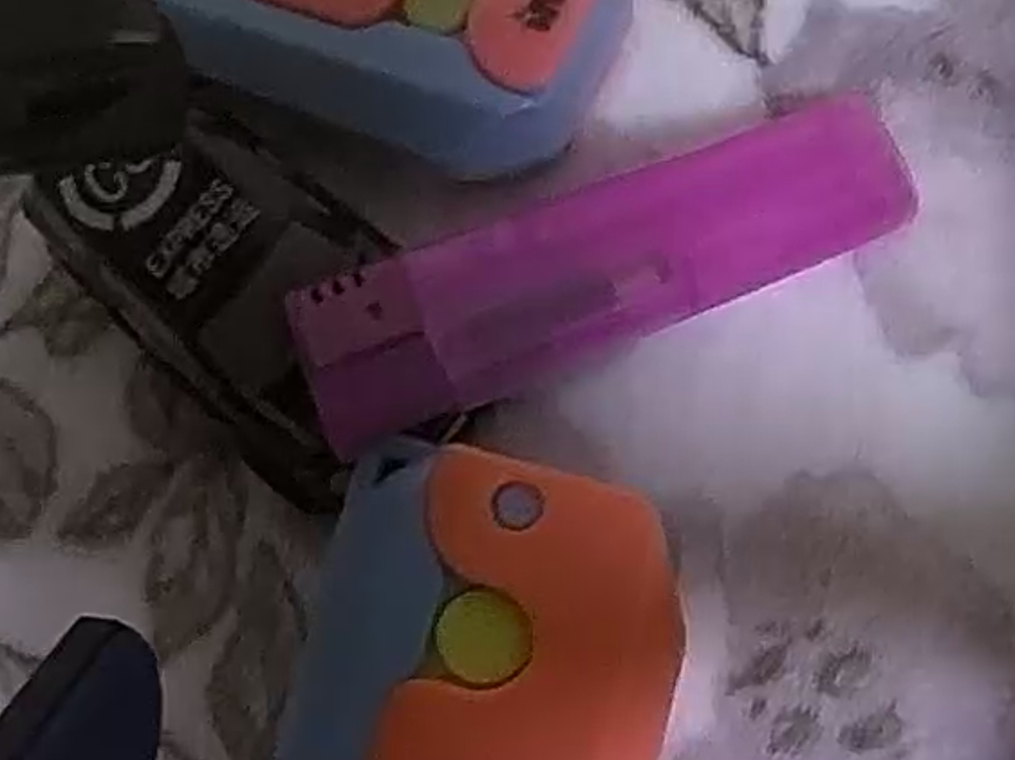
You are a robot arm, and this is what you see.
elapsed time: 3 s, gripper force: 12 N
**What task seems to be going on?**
Possibly picking up a lighter

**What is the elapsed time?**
3 s

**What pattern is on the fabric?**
The pale fabric has grey-brown leaf and flower-like shapes printed on it.

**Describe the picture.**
A see-through purple lighter lies across a dark object with white lettering on a leaf-patterned cloth, near blue and orange pieces with yellow-green round parts.

